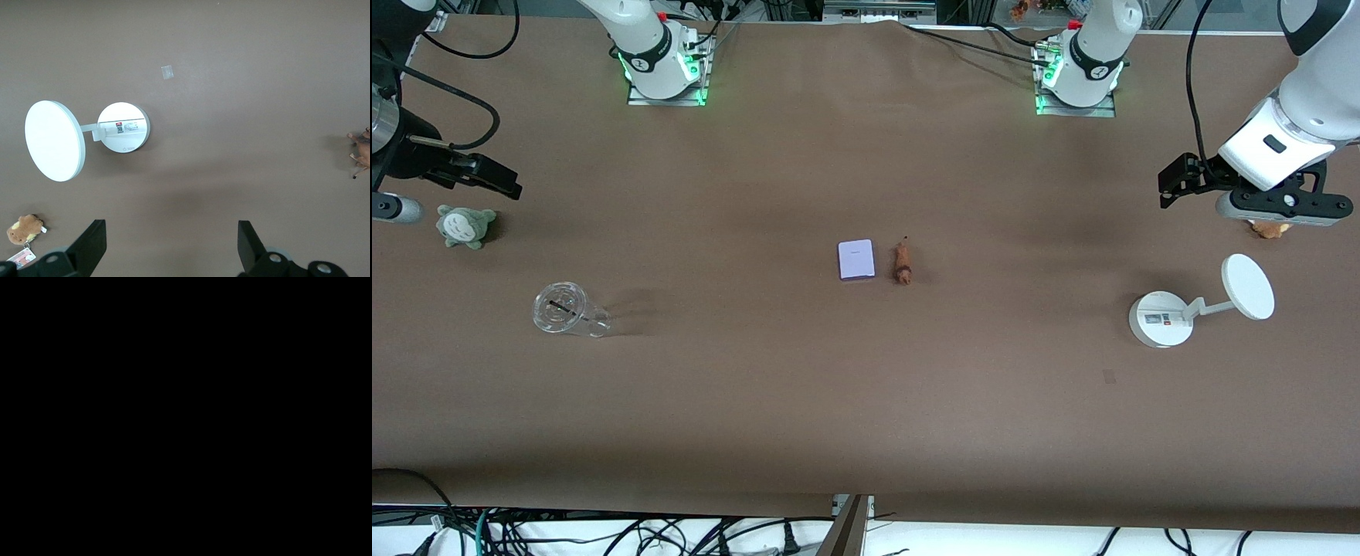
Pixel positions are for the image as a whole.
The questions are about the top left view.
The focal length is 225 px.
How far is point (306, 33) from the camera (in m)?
0.51
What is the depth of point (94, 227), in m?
0.14
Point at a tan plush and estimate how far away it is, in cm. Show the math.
Location: (24, 228)
Edges: (18, 220), (32, 240)
Size in pixels = √((32 - 18)² + (240 - 220)²) = 24 px
Physical size ≈ 6.3 cm
Depth = focal length × physical size / size in pixels = 225 × 6.3 / 24 = 59.1 cm
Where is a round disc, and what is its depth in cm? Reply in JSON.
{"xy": [55, 140], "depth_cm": 31.2}
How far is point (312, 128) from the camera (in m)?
0.53
